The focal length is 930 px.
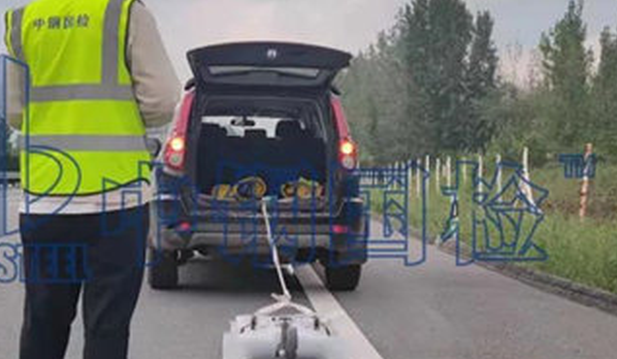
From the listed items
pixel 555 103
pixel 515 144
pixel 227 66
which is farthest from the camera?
pixel 555 103

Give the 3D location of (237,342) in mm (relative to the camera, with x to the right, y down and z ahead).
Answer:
(-411, 943, 5378)

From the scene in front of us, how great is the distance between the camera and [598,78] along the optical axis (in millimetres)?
65483

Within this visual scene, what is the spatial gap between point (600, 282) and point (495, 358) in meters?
3.36

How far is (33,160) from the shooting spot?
10.7 feet

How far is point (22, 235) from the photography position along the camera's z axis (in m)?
3.37

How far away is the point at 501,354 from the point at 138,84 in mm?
3357

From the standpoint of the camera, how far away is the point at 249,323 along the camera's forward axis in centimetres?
569

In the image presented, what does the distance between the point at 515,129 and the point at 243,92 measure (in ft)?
195

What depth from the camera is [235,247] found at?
7.85 metres

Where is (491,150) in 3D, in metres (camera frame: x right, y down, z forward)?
(9.36, -1.49, 48.25)

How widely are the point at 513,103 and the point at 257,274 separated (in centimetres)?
7175

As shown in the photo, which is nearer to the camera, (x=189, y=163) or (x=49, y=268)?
(x=49, y=268)

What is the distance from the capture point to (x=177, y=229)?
7688mm

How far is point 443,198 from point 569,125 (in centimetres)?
3549

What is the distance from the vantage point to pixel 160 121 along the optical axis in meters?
3.30

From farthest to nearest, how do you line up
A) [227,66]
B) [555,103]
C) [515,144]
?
1. [555,103]
2. [515,144]
3. [227,66]

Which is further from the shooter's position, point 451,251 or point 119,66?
point 451,251

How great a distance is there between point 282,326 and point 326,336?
271mm

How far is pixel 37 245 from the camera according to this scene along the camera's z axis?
3350 millimetres

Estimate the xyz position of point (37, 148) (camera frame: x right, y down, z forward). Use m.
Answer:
(-0.96, -0.11, 3.26)

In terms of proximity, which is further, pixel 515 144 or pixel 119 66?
pixel 515 144

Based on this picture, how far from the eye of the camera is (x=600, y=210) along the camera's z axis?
18.2 m
